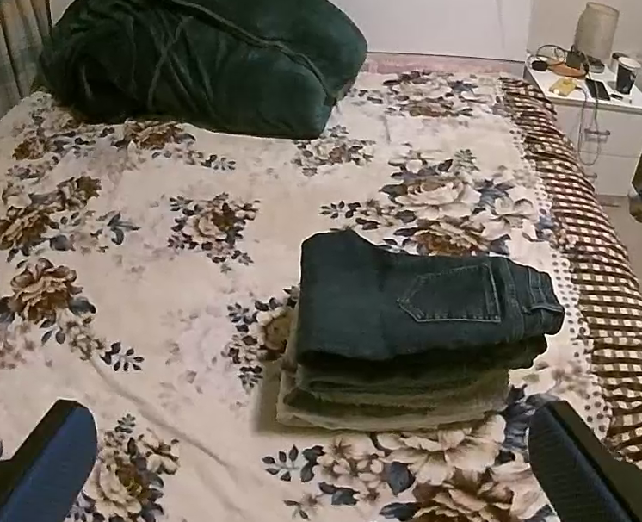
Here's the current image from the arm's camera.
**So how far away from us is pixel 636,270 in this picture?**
172.0 centimetres.

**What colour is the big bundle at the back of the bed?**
Dark green

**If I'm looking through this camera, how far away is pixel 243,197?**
119.2 centimetres.

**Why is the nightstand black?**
The nightstand is not black; it is white.

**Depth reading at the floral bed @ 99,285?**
98.2 centimetres.

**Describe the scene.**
A bed with a floral cover holds a stack of folded clothes with jeans on top. A large dark green bundle lies at the far left of the bed, and a white nightstand with small items stands at the far right. Two gripper fingers show at the bottom corners.

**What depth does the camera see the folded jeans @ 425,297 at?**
69.4 centimetres.

